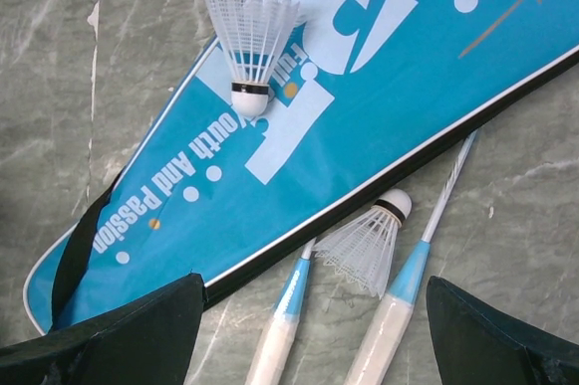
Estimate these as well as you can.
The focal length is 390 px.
Q: Looking at the image, is the long white tube @ (384, 335) situated on the gripper's left or right?
A) right B) left
A: A
Q: How far must the fingertips go to be at the shuttlecock @ (360, 249)?
A) 252 millimeters B) 125 millimeters
A: B
Q: Going 100 millimeters along the direction the fingers point: short of the long white tube @ (384, 335) still?
A) Yes B) No
A: B
